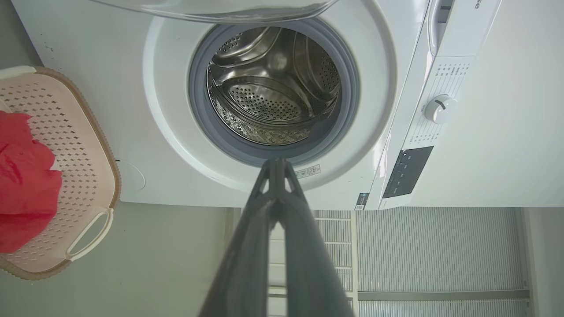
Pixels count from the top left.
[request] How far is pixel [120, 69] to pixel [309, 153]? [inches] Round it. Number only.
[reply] 17
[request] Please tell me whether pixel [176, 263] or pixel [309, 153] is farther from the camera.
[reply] pixel [176, 263]
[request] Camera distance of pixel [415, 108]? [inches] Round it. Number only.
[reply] 17
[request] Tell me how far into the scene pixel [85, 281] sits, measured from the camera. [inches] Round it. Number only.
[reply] 21
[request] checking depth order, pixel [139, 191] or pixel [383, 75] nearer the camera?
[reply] pixel [383, 75]
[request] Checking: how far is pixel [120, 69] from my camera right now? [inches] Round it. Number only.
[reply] 16
